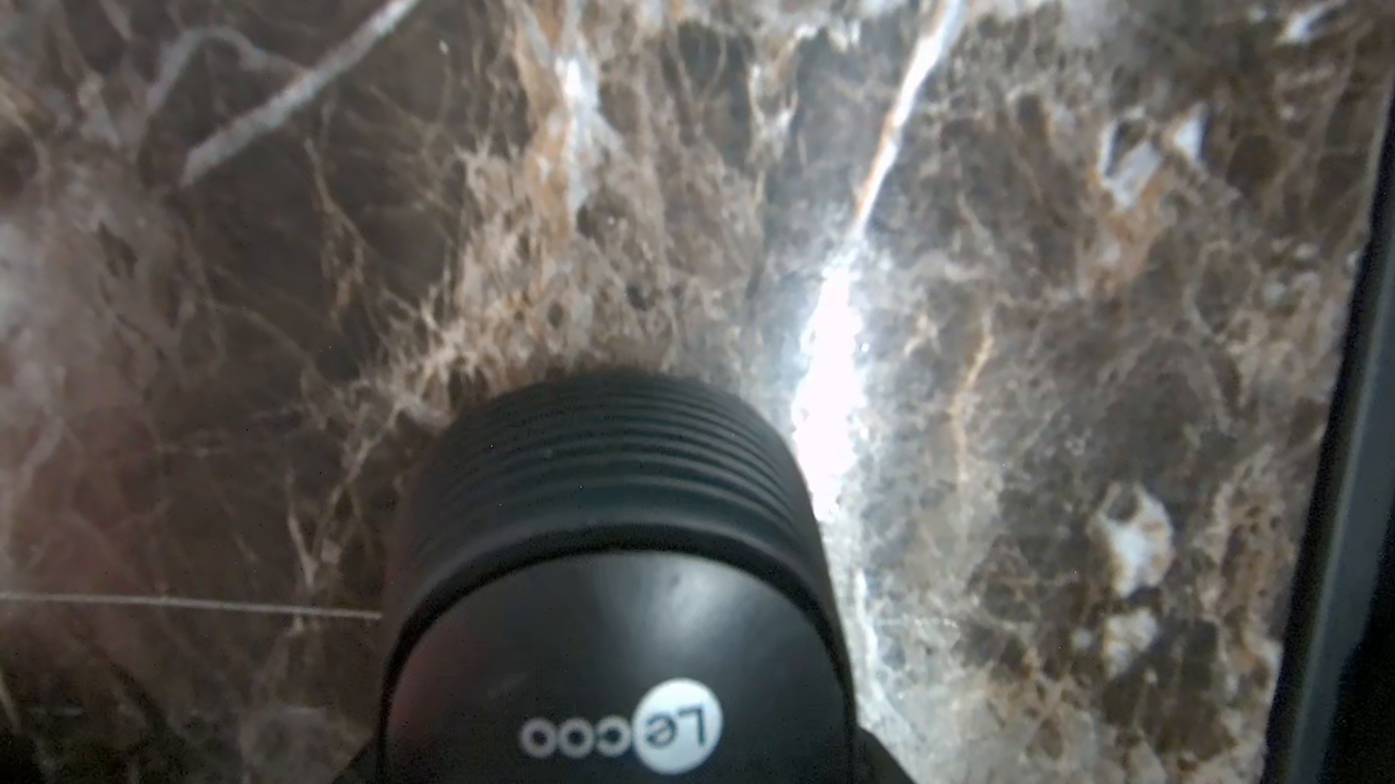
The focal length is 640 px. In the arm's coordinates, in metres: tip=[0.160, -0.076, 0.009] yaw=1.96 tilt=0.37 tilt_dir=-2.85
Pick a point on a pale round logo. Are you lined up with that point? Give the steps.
Pale round logo: pixel (677, 729)
Spot straight below the gripper: (618, 757)
Gap right in the picture ≈ 0.005 m
Gap up in the picture ≈ 0.020 m
Picture right, in the arm's axes = (cos(yaw), sin(yaw)) = (cos(1.96), sin(1.96)) = (-0.379, 0.925)
Picture up, in the arm's axes = (-sin(yaw), cos(yaw)) = (-0.925, -0.379)
Move = gap right × picture right + gap up × picture up = 0.005 × (-0.379, 0.925) + 0.020 × (-0.925, -0.379) = (-0.020, -0.003) m
New position = tip + move = (0.160, -0.076) + (-0.020, -0.003) = (0.140, -0.079) m
Length of the move = √((-0.020)² + (-0.003)²) = 0.02022 m
Lined up (within 0.02 m)? 0.02022 ≥ 0.02, so no
